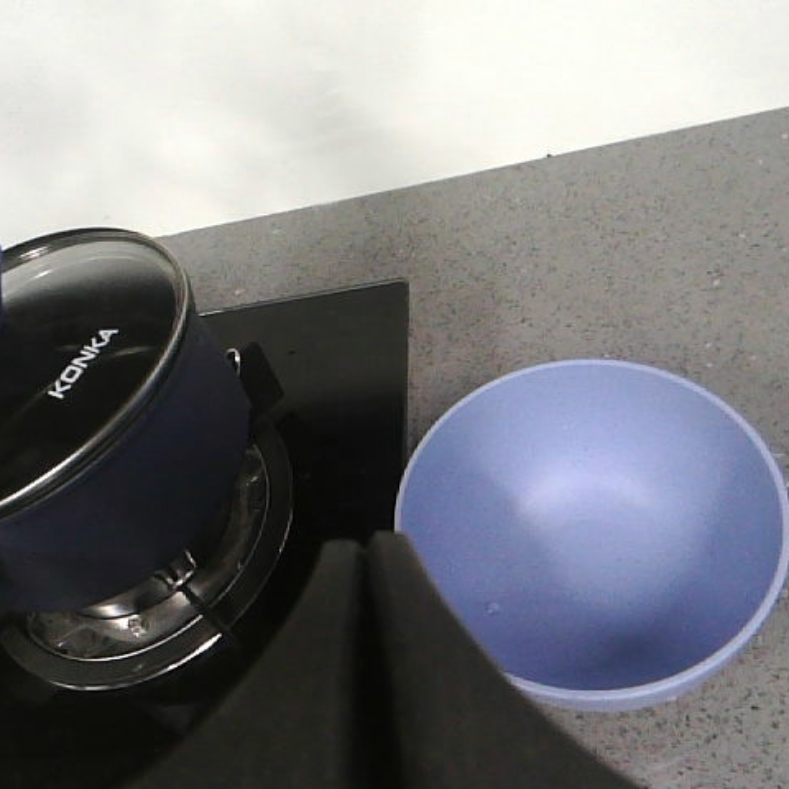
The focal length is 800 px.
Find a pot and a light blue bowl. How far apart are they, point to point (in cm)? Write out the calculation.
Pot: pixel (45, 411), depth ~ 31.3 cm
Light blue bowl: pixel (592, 513), depth ~ 38.4 cm
Difference across the image ~ 23.7 cm
Depth difference = 38.4 - 31.3 = 7.1 cm
Straight-line distance = sqrt(difference across the image**2 + depth difference**2) = sqrt(23.7**2 + 7.1**2) = 24.7 cm
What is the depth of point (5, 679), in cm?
42.1
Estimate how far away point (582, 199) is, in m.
0.538
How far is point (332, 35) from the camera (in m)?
0.515
